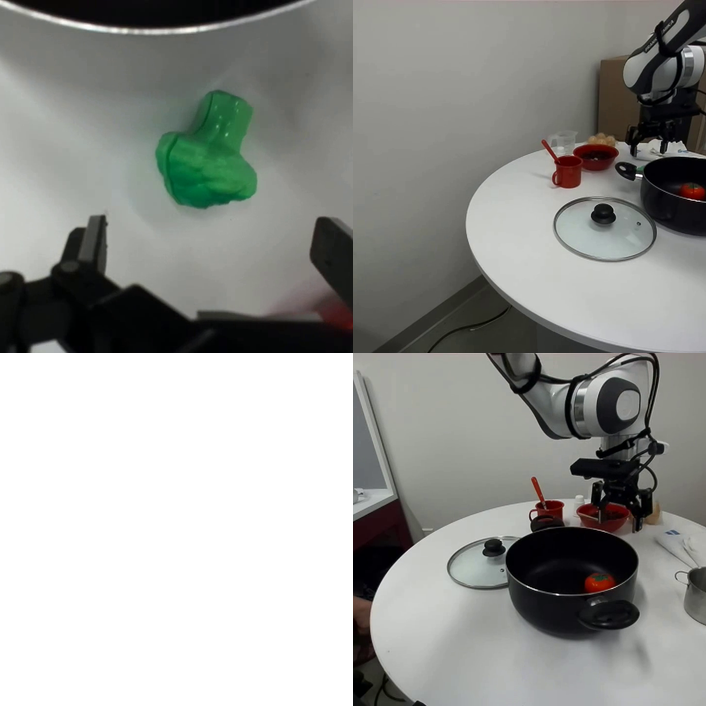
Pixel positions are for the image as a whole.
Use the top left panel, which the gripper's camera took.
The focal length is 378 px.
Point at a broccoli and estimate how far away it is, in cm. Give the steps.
Pixel: (202, 159)
Endpoints: (201, 99), (208, 207)
Span in pixels = √((208 − 201)² + (207 − 99)²) = 108 px
True span ≈ 5.6 cm
Depth = focal length × true span ÷ span in pixels = 378 × 5.6 ÷ 108 = 19.6 cm
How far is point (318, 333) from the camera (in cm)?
9.3
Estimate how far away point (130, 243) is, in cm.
25.3
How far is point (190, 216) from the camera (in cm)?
24.4
